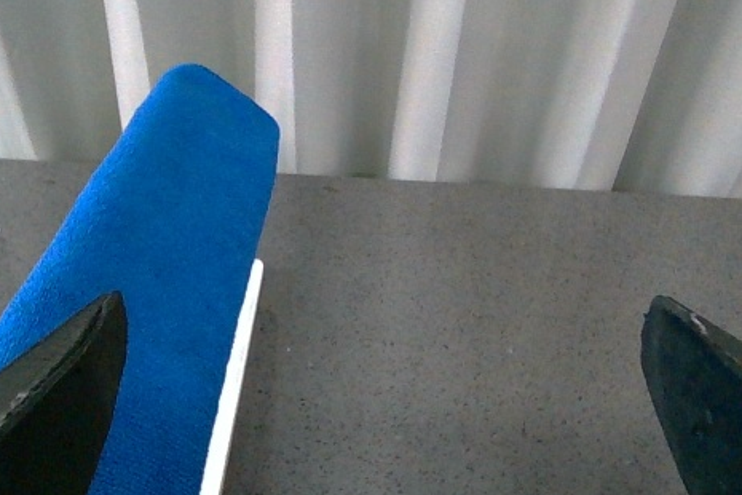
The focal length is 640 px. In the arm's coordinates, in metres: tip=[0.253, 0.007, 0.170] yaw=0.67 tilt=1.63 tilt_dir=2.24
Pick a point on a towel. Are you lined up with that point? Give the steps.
Towel: at (153, 273)
Where the gripper would land if lowered straight down: below the image
Error right in the image ≈ -0.087 m
Error up in the image ≈ 0.176 m
Image right, in the arm's axes = (cos(yaw), sin(yaw)) = (cos(0.67), sin(0.67)) = (0.784, 0.621)
Image up, in the arm's axes = (-sin(yaw), cos(yaw)) = (-0.621, 0.784)
Move = error right × image right + error up × image up = -0.087 × (0.784, 0.621) + 0.176 × (-0.621, 0.784) = (-0.178, 0.084) m
Goal = tip + move = (0.253, 0.007) + (-0.178, 0.084) = (0.075, 0.091) m
Distance to move = √((-0.178)² + 0.084²) = 0.197 m
Lined up (within 0.02 m)? 0.197 ≥ 0.02, so no
